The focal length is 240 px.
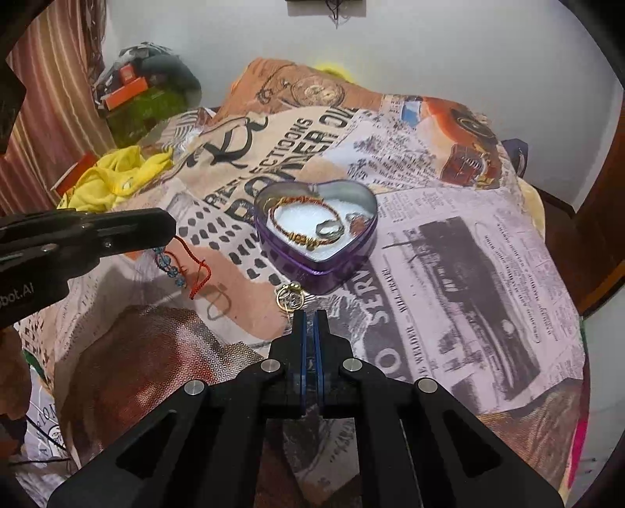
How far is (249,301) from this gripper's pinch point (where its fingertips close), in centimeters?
5.2

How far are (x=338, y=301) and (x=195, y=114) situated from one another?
1.05 m

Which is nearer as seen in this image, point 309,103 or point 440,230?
point 440,230

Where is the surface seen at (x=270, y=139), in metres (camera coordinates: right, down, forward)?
(-0.047, -0.160, 0.296)

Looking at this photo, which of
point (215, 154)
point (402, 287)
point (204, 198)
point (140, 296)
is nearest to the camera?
point (140, 296)

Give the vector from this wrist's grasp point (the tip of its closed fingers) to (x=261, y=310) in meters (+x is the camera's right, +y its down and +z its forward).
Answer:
(-0.030, -0.001, 0.029)

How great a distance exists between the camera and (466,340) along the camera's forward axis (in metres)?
0.13

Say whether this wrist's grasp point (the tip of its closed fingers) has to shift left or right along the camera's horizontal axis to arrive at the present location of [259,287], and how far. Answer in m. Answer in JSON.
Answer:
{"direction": "left", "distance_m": 0.033}

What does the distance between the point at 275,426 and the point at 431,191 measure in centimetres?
26.1

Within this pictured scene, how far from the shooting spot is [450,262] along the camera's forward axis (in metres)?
0.17

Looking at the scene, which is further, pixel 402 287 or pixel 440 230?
pixel 440 230

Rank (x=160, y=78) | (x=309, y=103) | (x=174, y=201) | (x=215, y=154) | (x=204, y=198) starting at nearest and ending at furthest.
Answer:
(x=174, y=201) → (x=204, y=198) → (x=215, y=154) → (x=309, y=103) → (x=160, y=78)

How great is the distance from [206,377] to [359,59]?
4.687ft

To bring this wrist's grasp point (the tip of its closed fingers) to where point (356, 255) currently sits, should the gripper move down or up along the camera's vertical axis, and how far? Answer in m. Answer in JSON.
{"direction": "up", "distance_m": 0.039}

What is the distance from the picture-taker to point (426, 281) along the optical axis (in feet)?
0.54

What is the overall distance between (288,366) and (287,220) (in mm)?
123

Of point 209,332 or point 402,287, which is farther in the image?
point 402,287

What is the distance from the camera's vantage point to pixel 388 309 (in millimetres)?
150

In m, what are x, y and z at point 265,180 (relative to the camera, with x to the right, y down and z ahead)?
(-0.039, -0.078, 0.231)

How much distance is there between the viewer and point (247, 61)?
1.06 metres

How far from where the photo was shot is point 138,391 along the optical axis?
100mm

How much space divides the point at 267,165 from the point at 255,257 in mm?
135

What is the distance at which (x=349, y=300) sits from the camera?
0.16m

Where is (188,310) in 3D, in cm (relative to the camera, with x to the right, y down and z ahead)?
(-7.4, 3.3, 13.7)

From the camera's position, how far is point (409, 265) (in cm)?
17.5

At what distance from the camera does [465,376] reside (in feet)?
0.36

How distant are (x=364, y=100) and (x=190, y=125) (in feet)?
2.32
